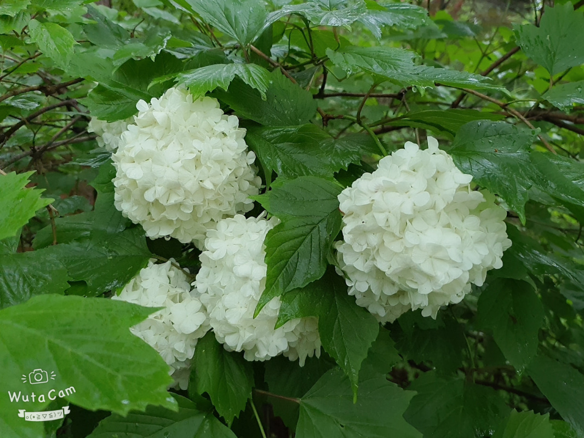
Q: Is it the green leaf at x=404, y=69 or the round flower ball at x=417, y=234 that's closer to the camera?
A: round flower ball
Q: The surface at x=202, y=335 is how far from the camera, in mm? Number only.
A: 280
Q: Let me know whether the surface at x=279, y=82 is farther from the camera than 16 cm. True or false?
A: true
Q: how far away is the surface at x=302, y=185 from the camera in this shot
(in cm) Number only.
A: 26.0
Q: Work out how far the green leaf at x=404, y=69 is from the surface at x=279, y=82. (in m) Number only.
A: 0.066
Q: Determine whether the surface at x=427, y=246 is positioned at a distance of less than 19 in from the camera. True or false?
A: true
